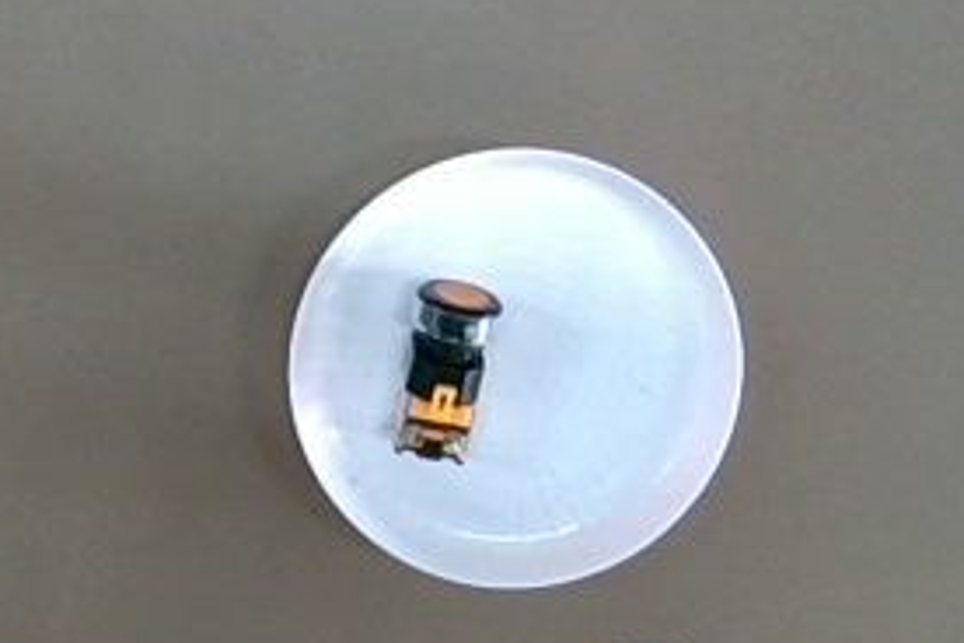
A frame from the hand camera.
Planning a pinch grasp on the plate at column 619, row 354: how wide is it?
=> My estimate is 18.5 cm.
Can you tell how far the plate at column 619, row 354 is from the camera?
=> Approximately 56.2 cm.
